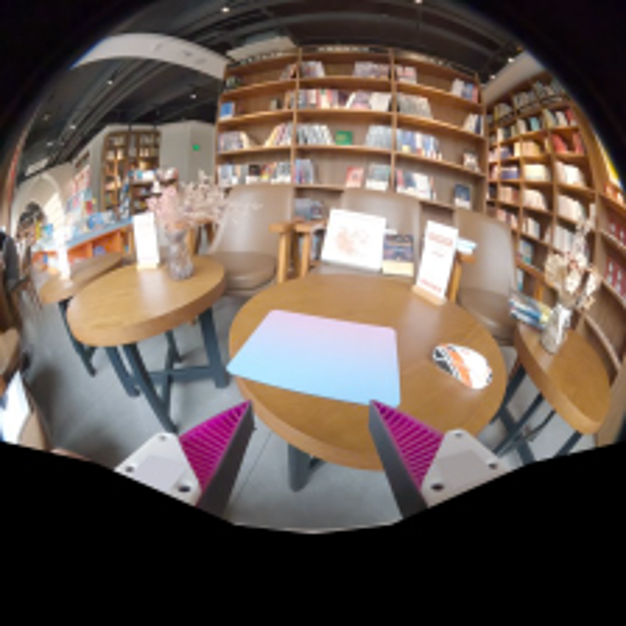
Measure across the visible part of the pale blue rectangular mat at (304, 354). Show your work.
True size ≈ 26.2 cm
Edge pixels: (245, 345), (397, 369)
Size in the image = √((397 − 245)² + (369 − 345)²) = 154 px
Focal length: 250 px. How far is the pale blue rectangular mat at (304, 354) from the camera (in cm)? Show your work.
Depth = focal length × true size ÷ size in the image = 250 × 26.2 ÷ 154 = 42.5 cm
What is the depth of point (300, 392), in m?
0.333
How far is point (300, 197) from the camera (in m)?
2.212
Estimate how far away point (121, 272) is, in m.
0.725
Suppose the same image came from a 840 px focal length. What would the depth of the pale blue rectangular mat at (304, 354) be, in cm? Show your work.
Depth = focal length × true size ÷ size in the image = 840 × 26.2 ÷ 154 = 142.9 cm
